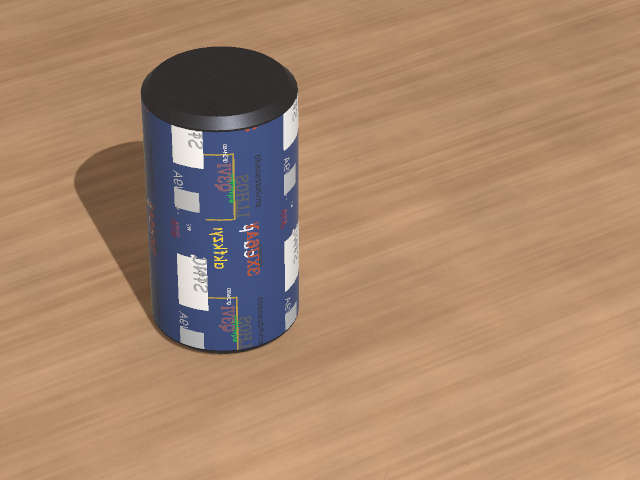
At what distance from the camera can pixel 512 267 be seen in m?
1.036

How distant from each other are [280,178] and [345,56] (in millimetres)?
270

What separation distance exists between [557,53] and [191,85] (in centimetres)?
32.5

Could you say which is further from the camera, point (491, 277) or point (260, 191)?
point (491, 277)

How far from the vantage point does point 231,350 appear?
975 millimetres

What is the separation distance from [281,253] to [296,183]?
0.031 meters

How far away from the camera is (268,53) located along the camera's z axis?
3.934ft

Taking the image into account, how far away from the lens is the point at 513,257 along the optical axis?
3.420 feet

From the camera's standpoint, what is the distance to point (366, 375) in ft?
3.178

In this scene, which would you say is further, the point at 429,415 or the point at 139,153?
the point at 139,153

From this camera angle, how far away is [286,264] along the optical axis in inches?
38.09

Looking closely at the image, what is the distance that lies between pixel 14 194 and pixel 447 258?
0.705 ft

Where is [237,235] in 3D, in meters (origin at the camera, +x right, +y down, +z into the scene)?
(-0.035, -0.002, 0.941)

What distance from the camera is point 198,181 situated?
3.038 ft

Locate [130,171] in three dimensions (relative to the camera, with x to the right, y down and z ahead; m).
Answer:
(-0.094, -0.034, 1.103)

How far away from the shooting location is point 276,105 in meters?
0.922

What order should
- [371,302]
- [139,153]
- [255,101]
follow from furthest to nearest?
[139,153]
[371,302]
[255,101]

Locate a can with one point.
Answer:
(222,198)
